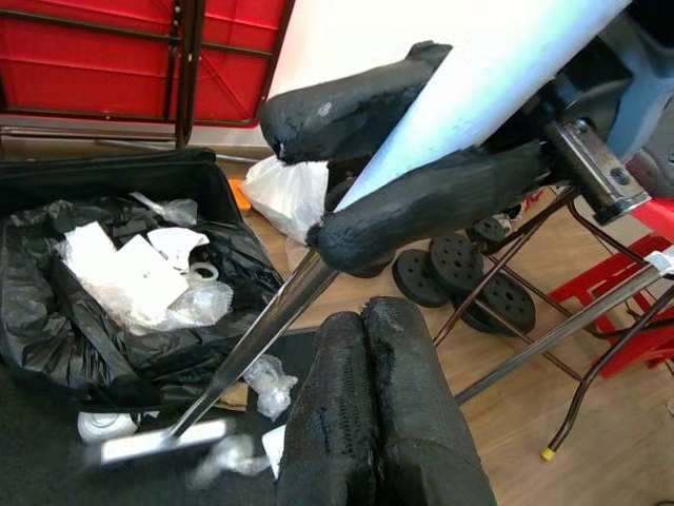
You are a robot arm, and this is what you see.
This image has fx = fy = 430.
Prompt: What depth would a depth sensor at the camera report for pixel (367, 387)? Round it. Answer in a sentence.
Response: Along the camera's viewing axis, pixel (367, 387) is 7 cm out.

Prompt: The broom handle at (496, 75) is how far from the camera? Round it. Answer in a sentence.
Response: The camera is separated from the broom handle at (496, 75) by 11 cm.

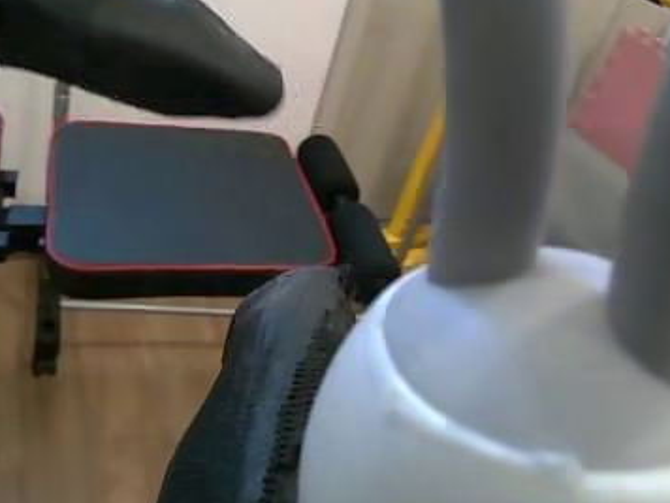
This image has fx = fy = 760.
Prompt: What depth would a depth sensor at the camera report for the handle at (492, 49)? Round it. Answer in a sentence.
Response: Along the camera's viewing axis, the handle at (492, 49) is 6 cm out.

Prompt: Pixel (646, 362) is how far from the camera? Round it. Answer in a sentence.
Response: The camera is separated from pixel (646, 362) by 6 cm.

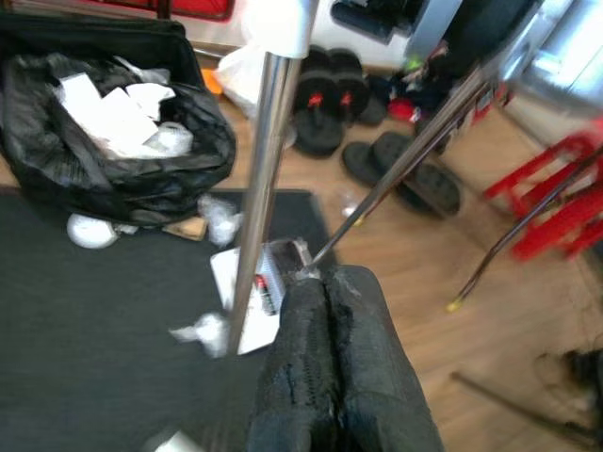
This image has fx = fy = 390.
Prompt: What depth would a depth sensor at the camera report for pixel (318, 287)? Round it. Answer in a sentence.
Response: Along the camera's viewing axis, pixel (318, 287) is 9 cm out.

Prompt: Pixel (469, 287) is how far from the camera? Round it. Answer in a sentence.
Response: The camera is separated from pixel (469, 287) by 109 cm.

